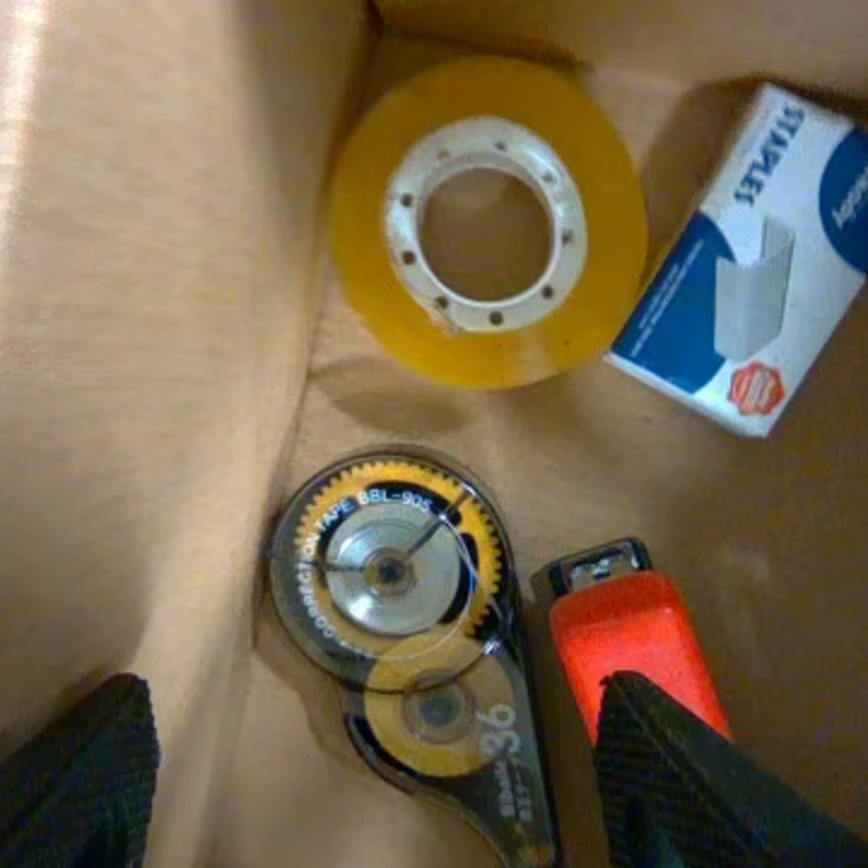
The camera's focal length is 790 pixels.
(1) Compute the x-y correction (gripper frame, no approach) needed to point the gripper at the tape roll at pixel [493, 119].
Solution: right: 0.019 m; up: 0.062 m
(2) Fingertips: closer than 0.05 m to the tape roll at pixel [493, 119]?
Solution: no
